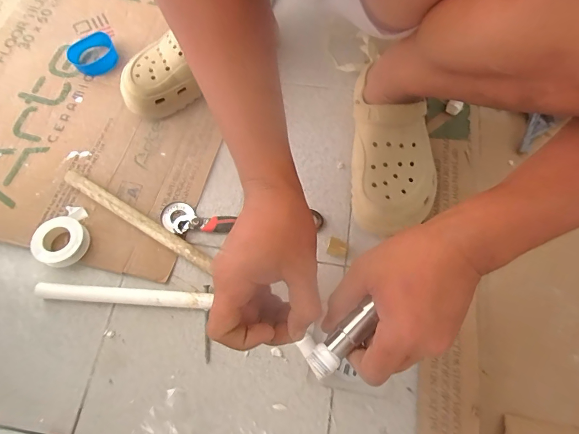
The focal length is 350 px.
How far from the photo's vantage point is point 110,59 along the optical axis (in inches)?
23.42

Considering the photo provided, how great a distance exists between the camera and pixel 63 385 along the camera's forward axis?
1.412ft

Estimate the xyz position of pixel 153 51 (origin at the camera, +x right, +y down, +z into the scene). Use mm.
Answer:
(-215, -261, 547)

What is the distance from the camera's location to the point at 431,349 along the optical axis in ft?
0.785

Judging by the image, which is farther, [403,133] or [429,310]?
[403,133]

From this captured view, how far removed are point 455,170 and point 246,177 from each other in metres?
0.363

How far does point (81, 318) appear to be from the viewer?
1.511ft

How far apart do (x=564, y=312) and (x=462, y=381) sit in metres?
0.169

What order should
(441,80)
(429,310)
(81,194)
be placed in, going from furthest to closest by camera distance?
(81,194), (441,80), (429,310)

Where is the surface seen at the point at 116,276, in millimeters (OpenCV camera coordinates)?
(-236, 81, 472)

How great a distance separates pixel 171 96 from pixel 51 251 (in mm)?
282

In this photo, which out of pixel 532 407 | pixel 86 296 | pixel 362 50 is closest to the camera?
pixel 532 407

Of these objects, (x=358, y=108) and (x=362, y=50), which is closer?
(x=358, y=108)

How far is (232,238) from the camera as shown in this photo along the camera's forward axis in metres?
0.269

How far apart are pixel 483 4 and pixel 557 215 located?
0.151 meters

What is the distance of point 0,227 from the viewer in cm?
49.0

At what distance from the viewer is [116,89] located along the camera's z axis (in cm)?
58.4

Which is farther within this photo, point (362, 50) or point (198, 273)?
point (362, 50)

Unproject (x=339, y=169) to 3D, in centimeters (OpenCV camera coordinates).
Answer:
(7.8, -7.3, 53.4)

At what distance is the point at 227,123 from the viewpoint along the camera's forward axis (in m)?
0.281

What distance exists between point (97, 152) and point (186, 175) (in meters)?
0.148

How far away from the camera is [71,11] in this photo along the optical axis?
0.634 m

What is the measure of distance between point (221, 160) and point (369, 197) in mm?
233
